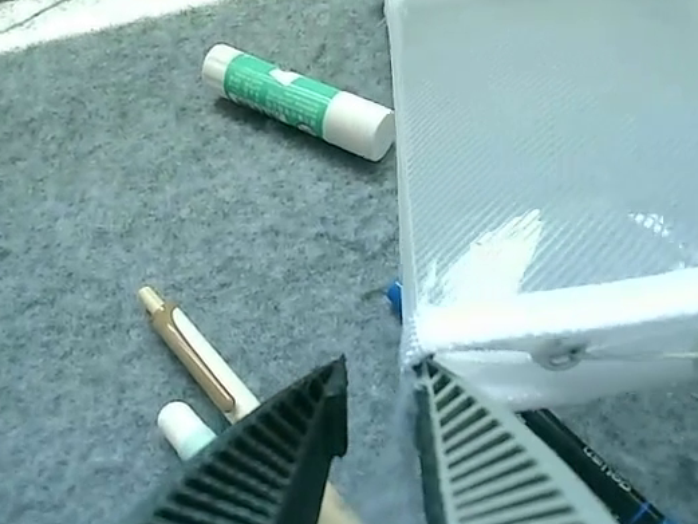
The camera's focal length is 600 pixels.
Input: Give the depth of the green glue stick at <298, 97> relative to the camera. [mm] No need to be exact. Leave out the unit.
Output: 230
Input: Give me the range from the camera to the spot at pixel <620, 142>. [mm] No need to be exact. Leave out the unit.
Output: 210
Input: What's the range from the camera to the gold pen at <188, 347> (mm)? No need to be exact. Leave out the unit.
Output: 194
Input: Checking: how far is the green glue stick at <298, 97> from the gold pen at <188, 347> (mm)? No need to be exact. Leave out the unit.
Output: 102
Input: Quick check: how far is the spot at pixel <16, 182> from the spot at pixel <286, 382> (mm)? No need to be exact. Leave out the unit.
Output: 147
